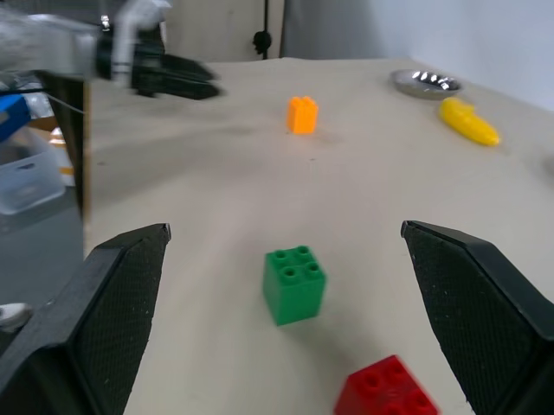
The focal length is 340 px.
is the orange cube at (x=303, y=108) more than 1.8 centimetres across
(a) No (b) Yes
(b)

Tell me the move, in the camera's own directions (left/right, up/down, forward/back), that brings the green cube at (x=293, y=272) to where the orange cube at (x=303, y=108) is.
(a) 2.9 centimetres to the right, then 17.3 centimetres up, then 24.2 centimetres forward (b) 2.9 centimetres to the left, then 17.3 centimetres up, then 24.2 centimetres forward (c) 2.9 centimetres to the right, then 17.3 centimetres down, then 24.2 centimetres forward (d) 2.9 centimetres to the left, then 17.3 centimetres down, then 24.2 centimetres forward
(a)

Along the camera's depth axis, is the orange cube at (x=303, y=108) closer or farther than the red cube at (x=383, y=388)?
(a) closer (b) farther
(b)

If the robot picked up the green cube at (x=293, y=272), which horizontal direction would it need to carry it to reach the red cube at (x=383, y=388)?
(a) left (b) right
(b)

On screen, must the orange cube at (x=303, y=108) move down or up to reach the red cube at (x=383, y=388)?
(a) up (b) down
(b)

